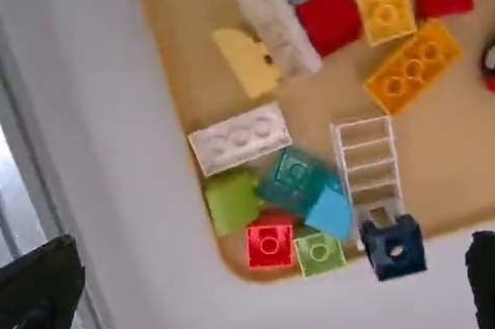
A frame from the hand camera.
Tell me how long the orange brick at x=415, y=66 is, end to end. Give it in inches. Tell me briefly.
Probably 2.6 in.
Where along the depth axis is the yellow brick at x=381, y=2, counting from the camera (inches)? Answer in a sentence.
It's roughly 10.0 in from the lens.
